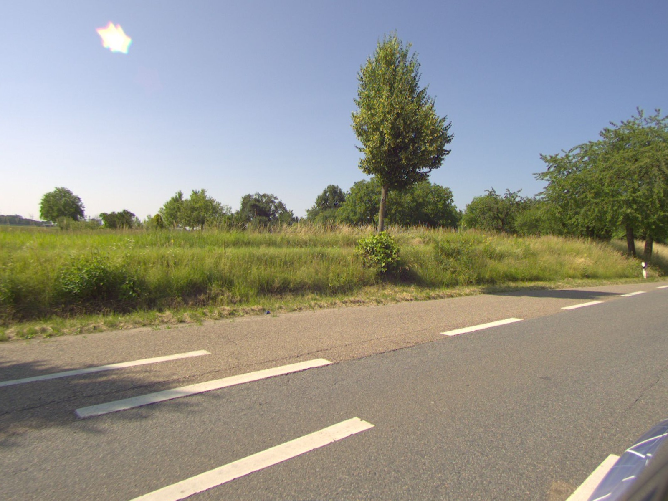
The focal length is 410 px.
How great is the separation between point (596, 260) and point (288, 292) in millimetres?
20119

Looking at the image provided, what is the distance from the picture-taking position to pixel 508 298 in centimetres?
1345

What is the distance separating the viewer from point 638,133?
31.5 m

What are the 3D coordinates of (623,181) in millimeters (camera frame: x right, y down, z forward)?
(20749, -4804, 31262)

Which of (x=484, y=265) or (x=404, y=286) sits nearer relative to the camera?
(x=404, y=286)

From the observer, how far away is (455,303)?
474 inches

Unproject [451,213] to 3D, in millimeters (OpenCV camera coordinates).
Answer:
(22561, -6972, 81560)

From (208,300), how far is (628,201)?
31.3 metres

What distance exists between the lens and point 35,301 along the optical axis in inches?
326

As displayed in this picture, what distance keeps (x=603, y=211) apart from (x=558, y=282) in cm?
1703

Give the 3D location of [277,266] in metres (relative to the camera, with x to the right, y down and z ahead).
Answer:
(-1.74, 0.47, 12.59)

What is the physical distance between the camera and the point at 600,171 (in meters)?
32.5

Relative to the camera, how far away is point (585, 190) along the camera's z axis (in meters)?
33.9

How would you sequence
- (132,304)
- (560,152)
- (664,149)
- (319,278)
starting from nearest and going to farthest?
(132,304)
(319,278)
(664,149)
(560,152)

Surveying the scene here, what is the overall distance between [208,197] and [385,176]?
37.8 metres

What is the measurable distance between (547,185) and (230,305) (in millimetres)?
33058

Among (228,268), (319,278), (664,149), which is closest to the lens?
(228,268)

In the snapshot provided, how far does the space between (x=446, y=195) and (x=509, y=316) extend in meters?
71.6

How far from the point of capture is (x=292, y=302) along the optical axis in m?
11.5

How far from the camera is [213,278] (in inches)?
434

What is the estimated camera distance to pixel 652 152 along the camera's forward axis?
28168mm

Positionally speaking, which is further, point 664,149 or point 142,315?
point 664,149
